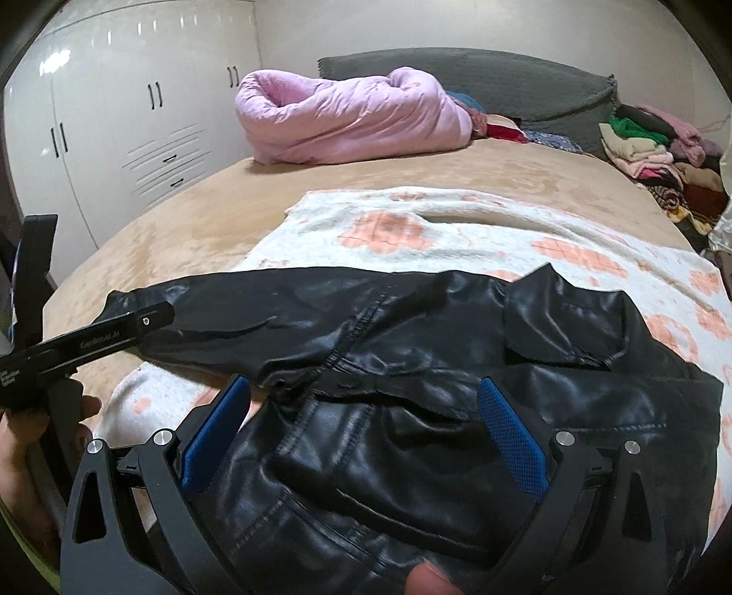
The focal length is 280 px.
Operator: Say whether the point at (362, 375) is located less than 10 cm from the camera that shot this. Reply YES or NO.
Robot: NO
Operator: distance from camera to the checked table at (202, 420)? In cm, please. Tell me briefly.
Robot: I don't see the checked table anywhere in the frame.
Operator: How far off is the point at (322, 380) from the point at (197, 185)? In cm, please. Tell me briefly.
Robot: They're about 120.1 cm apart.
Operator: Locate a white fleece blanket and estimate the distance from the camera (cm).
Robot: (458, 229), 41.2 cm
